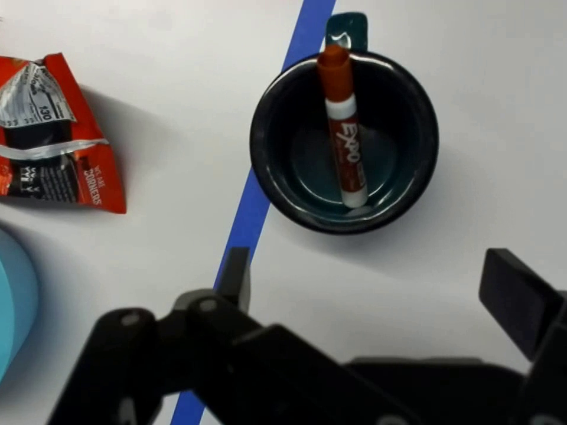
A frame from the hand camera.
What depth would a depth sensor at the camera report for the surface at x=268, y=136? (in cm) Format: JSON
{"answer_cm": 24.9}
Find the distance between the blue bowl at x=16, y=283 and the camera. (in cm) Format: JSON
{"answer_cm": 32.6}
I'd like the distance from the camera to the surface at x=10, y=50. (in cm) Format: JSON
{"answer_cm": 36.5}
